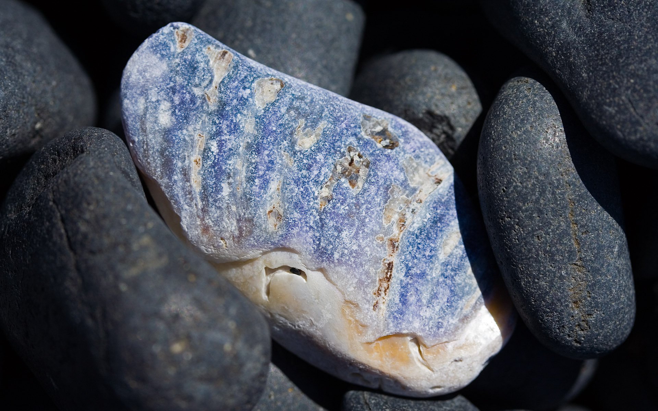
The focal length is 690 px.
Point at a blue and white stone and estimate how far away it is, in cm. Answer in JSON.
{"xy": [316, 215], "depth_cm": 7.7}
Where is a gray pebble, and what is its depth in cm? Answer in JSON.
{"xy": [555, 220], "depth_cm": 7.6}
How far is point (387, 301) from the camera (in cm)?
7.8
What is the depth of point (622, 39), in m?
0.074
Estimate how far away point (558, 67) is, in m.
0.078
